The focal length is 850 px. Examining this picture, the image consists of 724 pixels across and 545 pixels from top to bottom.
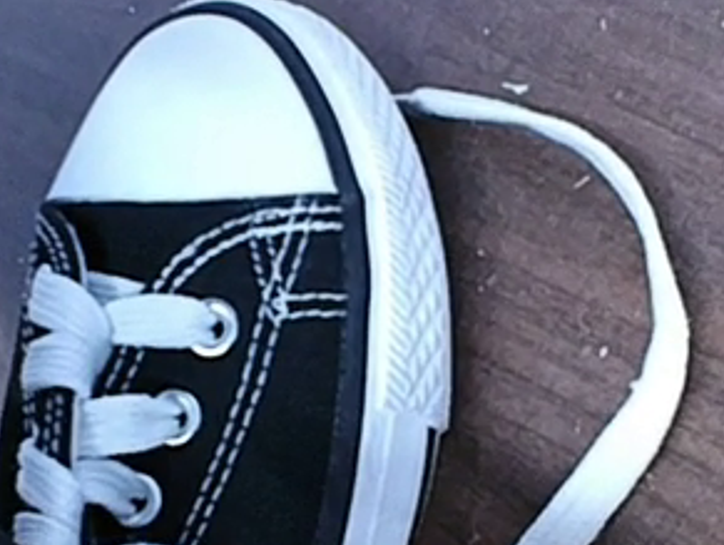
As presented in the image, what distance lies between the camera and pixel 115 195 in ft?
0.507

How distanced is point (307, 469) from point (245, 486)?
1.1cm

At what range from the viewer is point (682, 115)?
0.151 meters

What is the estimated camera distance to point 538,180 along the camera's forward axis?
0.525 feet

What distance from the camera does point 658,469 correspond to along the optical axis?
5.09 inches

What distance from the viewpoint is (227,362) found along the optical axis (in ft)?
0.450

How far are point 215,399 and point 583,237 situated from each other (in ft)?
0.236

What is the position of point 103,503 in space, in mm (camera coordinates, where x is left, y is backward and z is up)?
(42, -130, -38)

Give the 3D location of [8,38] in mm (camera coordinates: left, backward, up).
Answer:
(126, -279, 86)

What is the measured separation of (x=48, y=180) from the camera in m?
0.233

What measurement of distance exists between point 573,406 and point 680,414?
19mm

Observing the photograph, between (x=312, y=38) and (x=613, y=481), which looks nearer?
(x=613, y=481)

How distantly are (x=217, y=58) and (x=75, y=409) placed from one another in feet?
0.235

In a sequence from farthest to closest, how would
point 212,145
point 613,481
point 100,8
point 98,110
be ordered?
point 100,8 > point 98,110 > point 212,145 > point 613,481

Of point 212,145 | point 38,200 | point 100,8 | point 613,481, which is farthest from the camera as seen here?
point 100,8

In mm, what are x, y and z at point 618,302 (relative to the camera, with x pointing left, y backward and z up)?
(-45, -143, -5)

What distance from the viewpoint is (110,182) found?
0.156 metres

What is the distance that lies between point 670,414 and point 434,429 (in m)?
0.039

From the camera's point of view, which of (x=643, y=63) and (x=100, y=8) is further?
(x=100, y=8)

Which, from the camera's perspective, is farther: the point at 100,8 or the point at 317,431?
the point at 100,8

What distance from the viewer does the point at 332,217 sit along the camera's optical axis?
141mm

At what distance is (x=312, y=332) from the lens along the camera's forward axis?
0.134 m

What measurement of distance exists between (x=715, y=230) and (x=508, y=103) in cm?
5.1
